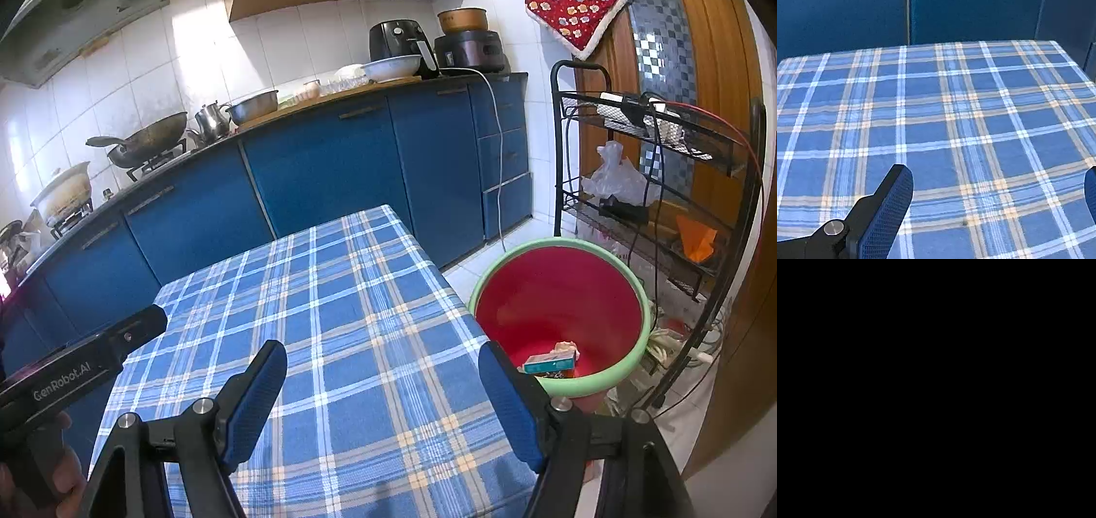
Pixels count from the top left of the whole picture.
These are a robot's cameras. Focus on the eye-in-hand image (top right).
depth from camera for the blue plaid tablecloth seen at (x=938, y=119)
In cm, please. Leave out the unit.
37.8
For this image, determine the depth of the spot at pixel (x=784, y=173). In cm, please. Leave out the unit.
31.7
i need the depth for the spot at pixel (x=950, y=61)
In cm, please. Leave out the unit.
48.5
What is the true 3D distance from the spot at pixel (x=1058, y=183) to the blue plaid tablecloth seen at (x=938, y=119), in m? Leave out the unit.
0.172
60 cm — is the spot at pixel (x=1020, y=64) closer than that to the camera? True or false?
true
